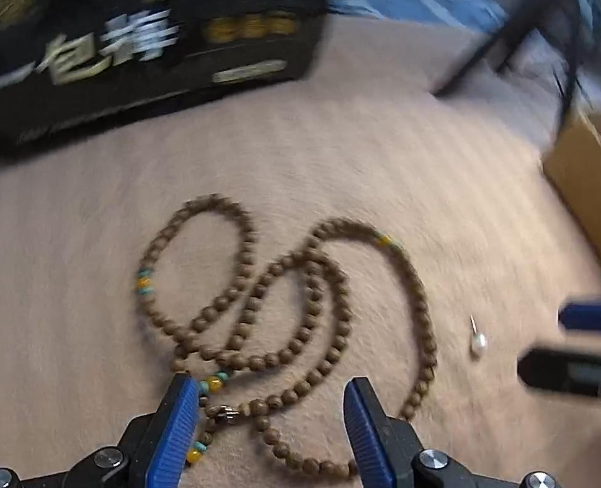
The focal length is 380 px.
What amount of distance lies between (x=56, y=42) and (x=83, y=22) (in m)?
0.018

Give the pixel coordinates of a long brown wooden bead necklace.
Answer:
[298,325]

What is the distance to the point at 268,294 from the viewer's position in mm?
166

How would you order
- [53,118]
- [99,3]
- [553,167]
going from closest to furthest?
[99,3], [53,118], [553,167]

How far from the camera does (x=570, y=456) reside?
5.45 inches

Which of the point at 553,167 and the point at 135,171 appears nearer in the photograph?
the point at 135,171

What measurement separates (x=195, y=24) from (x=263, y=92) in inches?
2.77

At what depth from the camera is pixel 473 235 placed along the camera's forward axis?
203mm

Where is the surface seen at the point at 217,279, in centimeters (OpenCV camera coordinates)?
(-3.7, 1.6, 16.6)

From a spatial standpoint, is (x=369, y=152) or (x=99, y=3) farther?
(x=369, y=152)

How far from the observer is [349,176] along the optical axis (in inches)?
8.35

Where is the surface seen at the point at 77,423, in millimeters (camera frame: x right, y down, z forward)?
(-88, 70, 121)

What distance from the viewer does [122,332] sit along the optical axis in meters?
0.145

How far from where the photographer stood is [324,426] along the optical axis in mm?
137

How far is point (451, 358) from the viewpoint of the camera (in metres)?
0.161

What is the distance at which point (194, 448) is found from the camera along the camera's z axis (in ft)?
0.407

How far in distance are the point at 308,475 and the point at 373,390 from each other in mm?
53

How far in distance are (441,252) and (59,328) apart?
0.190 m
